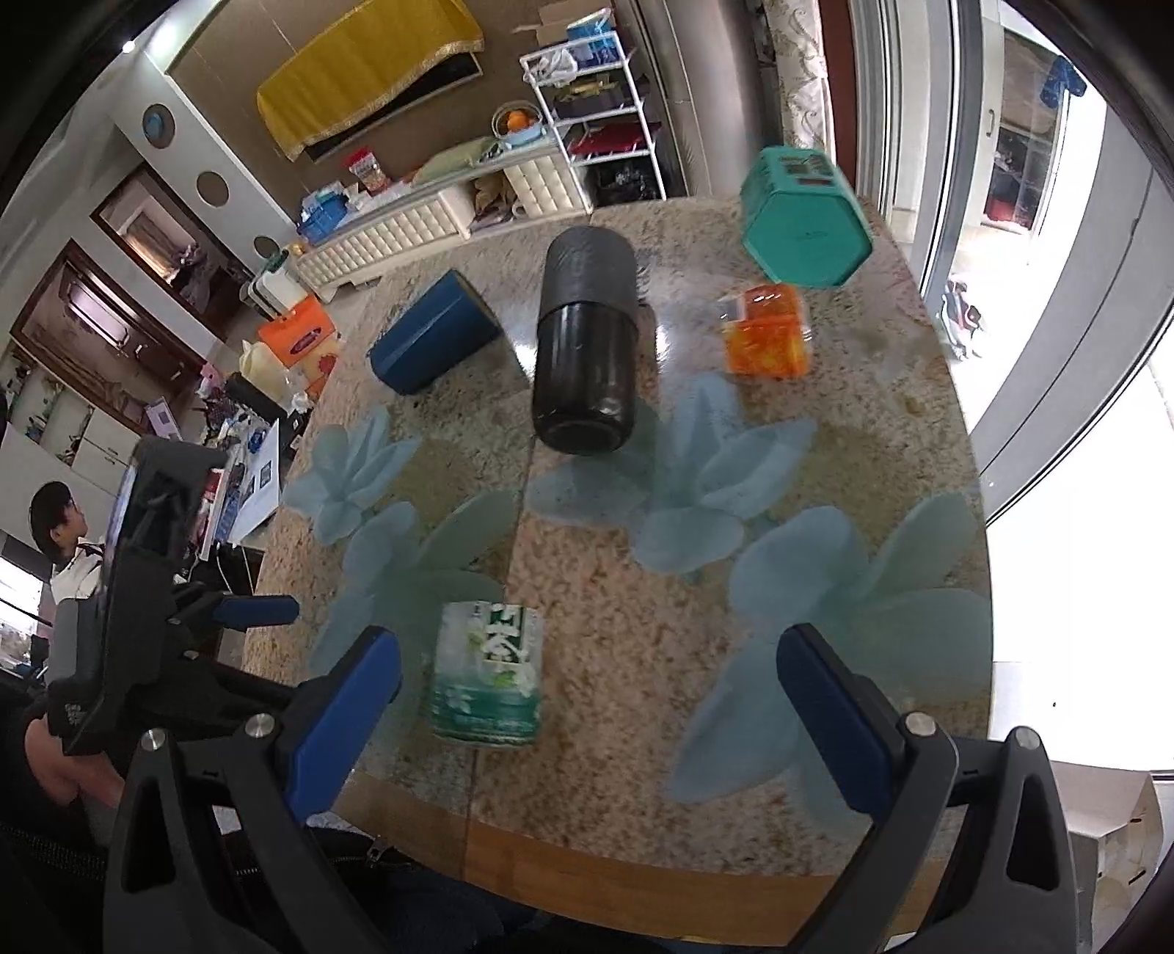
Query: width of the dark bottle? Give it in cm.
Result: 6.7
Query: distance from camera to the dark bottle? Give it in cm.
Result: 27.0
